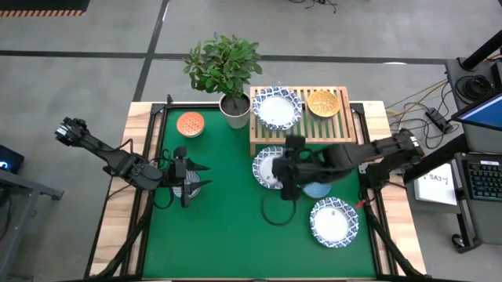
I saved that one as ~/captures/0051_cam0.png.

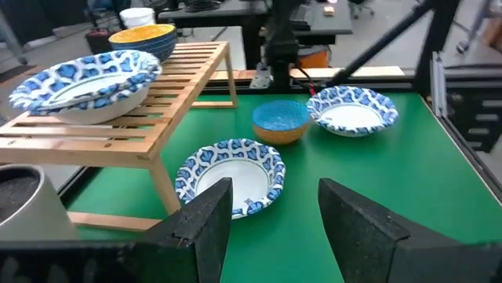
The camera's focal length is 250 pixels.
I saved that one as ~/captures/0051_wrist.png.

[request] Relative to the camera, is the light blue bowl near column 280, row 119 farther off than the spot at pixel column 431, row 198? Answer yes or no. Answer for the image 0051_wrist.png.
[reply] Yes
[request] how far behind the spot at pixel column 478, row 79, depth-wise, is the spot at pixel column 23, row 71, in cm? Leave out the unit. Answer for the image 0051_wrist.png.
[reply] 284.1
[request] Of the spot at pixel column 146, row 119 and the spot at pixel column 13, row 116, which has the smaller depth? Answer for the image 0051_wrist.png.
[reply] spot at pixel column 146, row 119
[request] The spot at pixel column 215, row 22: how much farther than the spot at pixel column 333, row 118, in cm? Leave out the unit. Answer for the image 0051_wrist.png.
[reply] 44.0
